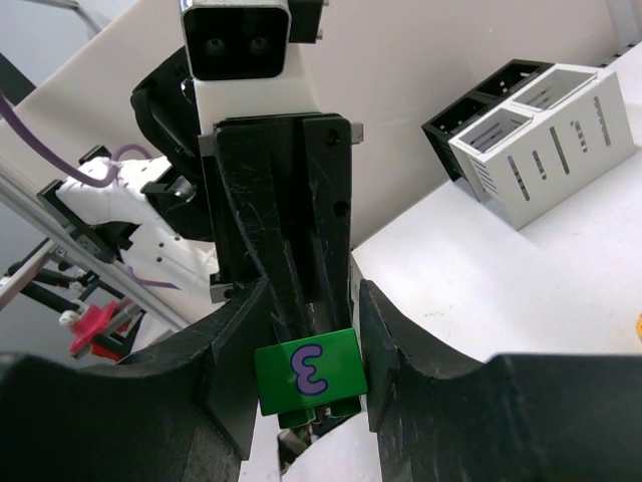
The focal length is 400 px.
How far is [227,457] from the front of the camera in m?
0.087

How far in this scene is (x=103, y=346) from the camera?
999 mm

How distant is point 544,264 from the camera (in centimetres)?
49.3

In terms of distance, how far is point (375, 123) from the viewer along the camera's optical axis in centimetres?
73.4

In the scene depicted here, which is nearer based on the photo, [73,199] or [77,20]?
[73,199]

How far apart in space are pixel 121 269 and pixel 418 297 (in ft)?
1.808

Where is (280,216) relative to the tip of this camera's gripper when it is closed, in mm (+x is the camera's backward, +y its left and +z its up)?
(-37, 17, 29)

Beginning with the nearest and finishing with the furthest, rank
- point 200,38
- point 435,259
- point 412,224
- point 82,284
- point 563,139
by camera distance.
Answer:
point 200,38
point 563,139
point 435,259
point 412,224
point 82,284

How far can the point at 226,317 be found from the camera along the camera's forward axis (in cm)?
10.2

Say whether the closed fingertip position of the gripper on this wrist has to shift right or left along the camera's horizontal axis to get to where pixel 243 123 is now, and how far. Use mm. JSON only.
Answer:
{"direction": "left", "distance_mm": 32}

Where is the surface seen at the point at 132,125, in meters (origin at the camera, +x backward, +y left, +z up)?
(-0.647, 0.326, 0.187)

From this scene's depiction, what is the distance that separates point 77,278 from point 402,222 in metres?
1.070

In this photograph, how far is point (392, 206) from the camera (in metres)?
0.810

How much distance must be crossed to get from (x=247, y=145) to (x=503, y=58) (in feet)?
2.401

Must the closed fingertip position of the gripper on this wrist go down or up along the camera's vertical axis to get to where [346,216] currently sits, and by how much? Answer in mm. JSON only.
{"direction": "up", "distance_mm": 29}

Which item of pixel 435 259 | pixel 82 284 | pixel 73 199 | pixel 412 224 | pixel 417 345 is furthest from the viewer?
pixel 82 284

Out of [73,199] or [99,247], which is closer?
[73,199]

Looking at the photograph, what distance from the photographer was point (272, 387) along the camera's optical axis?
0.376 feet

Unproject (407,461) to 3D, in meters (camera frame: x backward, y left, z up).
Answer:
(-0.065, -0.013, -0.037)

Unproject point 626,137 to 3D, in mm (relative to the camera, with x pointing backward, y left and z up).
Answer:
(-517, -395, 134)

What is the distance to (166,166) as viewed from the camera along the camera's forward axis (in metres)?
0.347

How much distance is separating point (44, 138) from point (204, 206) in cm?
51.9

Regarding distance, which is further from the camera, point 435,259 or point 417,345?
point 435,259

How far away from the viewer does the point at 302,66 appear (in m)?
0.180

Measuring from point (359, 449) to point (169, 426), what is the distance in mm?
453

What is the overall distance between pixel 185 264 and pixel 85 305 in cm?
108.9

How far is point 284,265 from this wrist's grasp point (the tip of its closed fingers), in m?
0.020
